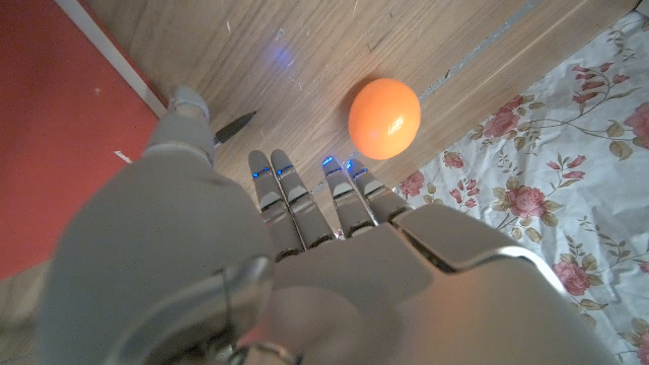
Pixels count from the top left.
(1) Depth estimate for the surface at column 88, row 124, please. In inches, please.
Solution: 4.8 inches
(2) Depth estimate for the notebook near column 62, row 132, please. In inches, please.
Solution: 4.7 inches
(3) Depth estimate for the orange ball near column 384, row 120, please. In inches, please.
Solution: 8.5 inches
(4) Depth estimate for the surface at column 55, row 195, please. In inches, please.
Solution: 5.6 inches
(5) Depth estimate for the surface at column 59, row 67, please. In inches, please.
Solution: 3.9 inches
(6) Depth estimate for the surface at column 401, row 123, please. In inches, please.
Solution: 8.5 inches
